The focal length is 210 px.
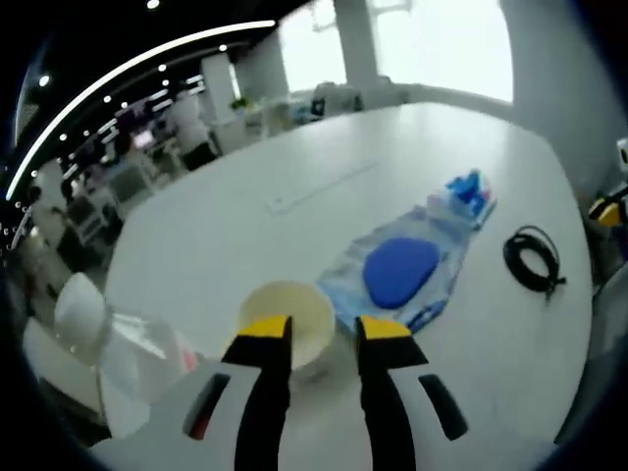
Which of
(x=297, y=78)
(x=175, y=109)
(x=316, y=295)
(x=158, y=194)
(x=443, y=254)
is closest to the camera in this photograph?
(x=316, y=295)

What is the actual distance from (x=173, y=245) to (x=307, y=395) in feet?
1.227

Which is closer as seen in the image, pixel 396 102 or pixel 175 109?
pixel 396 102

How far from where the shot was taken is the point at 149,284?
0.883 ft

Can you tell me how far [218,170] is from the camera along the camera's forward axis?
2.135 ft

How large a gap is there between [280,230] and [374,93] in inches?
56.30

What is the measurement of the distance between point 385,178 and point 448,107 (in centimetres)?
159.3

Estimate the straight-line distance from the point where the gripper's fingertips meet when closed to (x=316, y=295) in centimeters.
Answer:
1.1

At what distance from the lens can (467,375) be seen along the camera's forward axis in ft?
0.402

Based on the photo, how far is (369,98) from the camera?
1.246 m

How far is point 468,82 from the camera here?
136.8 cm

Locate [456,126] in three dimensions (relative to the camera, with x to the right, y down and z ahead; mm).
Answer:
(650, -506, 763)

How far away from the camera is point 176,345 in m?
0.084

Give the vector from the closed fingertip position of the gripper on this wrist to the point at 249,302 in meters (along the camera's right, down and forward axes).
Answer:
(-0.048, -0.001, 0.008)

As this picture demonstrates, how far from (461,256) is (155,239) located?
59.2 cm

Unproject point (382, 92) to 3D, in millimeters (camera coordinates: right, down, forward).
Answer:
(455, -1052, 1295)

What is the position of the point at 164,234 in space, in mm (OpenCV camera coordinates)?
(-372, 8, 388)

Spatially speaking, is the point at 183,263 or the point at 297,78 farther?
the point at 297,78

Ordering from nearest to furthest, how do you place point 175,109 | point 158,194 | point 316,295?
point 316,295
point 158,194
point 175,109

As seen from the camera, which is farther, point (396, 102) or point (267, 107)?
point (267, 107)

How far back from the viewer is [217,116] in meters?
4.032

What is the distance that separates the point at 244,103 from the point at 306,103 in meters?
1.074

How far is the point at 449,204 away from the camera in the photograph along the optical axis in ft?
0.879

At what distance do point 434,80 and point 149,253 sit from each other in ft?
9.097

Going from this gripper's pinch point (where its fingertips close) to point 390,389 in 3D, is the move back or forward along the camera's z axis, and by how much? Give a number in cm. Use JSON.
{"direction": "back", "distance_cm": 7.2}

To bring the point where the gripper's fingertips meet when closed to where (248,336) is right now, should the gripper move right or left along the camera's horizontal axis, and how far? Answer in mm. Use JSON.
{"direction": "left", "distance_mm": 32}

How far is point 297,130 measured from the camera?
2.979 ft
